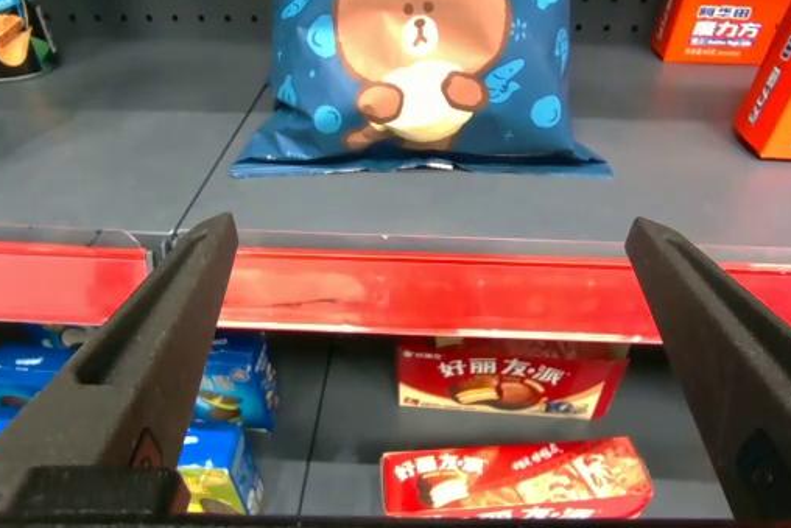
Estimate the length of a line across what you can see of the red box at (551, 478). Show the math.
Physical size ≈ 25.2 cm
Opposite edges: (382, 478), (650, 478)
Size in the image = 650 - 382 = 268 px
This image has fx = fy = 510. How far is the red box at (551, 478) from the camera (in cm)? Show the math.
Distance from the camera = focal length * physical size / size in the image = 510 * 25.2 / 268 = 48.0 cm
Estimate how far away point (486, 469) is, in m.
0.476
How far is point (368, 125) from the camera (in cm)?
27.0
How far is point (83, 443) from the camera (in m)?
0.065
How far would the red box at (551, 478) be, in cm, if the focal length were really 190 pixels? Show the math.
Distance from the camera = focal length * physical size / size in the image = 190 * 25.2 / 268 = 17.9 cm
